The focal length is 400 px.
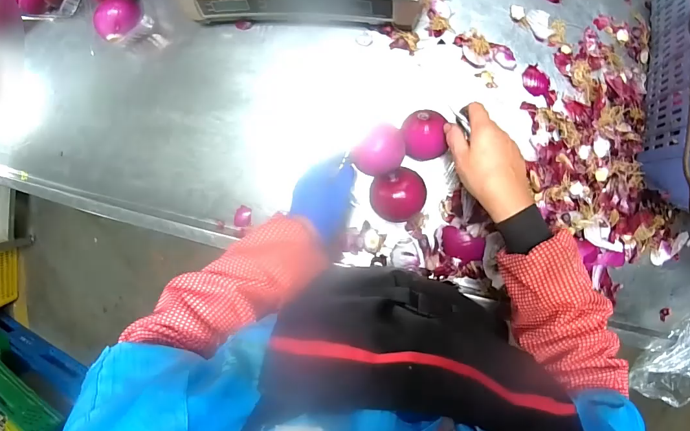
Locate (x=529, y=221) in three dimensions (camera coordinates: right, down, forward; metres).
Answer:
(0.187, 0.004, 0.374)

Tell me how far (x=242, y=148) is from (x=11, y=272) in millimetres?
1812

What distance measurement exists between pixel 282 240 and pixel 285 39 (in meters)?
0.300

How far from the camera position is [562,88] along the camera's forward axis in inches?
18.81

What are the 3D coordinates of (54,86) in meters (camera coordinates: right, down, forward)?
(-0.557, -0.264, 0.591)

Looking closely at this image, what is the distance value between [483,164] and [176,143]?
434mm

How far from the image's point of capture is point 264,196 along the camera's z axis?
555 mm

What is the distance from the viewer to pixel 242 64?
1.765 ft

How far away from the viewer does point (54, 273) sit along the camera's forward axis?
147.6cm

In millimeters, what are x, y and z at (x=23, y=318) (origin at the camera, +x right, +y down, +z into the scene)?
(-1669, 510, 1518)

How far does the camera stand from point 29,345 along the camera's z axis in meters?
1.406

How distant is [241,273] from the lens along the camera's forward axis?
38.9cm

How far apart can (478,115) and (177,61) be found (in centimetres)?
45.1

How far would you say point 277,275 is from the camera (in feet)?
1.297

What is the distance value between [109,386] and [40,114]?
2.159ft

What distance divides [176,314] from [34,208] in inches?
70.00

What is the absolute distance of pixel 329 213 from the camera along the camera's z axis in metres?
0.453

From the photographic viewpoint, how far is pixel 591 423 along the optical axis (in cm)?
22.6
